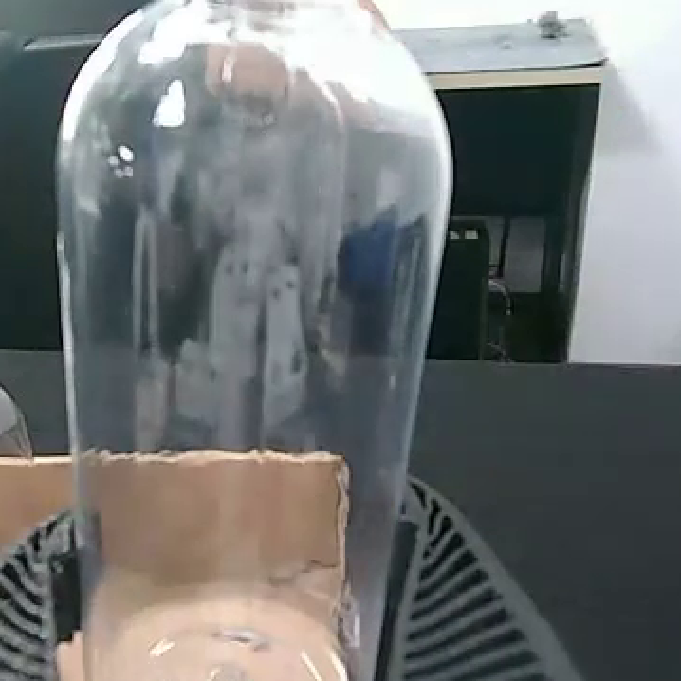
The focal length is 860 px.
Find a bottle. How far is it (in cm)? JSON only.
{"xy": [253, 158], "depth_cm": 8.3}
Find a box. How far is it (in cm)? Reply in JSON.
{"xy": [202, 494], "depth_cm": 9.7}
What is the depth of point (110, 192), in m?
0.087
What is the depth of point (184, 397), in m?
0.093
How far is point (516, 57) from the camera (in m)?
1.510
